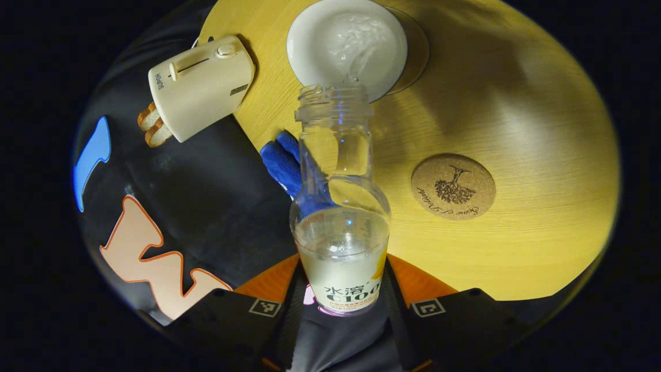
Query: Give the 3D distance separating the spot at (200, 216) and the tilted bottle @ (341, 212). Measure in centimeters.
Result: approx 38.6 centimeters
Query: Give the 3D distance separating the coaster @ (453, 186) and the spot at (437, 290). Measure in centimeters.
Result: approx 12.5 centimeters
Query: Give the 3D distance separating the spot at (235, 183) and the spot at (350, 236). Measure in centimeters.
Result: approx 38.5 centimeters
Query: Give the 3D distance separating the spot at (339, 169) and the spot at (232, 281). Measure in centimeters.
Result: approx 44.2 centimeters
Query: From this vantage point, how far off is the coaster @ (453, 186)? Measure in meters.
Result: Somewhere near 0.157 meters.
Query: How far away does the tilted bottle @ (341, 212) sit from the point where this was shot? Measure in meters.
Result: It's 0.090 meters away.
